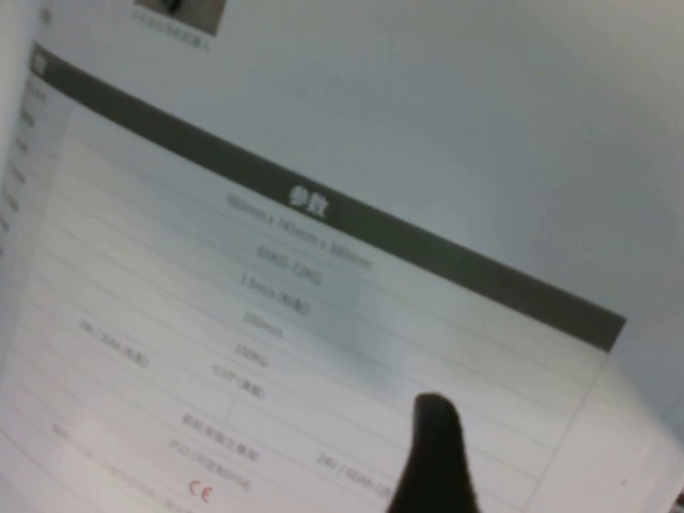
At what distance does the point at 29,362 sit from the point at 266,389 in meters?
0.079

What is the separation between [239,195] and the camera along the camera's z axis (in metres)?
0.158

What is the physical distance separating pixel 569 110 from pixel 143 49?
0.105 meters

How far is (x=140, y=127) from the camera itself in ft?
0.552

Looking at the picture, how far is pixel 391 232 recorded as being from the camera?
0.475ft

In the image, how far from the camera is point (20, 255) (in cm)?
19.0

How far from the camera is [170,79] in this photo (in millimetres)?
163

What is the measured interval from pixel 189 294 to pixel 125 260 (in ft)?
0.072

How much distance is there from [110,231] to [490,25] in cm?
10.8

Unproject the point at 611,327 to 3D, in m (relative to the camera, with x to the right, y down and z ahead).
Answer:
(0.055, 0.011, 0.132)

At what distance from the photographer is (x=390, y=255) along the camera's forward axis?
0.145 m

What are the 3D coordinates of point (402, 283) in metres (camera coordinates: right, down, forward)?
(0.014, 0.003, 0.145)

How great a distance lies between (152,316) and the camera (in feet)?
0.561

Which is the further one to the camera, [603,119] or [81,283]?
[81,283]

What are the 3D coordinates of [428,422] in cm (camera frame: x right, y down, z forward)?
(1.4, 2.4, 10.2)

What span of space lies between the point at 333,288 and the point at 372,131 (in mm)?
37

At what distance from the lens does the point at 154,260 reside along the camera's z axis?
169 millimetres

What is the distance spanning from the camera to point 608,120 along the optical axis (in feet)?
0.419

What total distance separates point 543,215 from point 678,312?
0.104ft
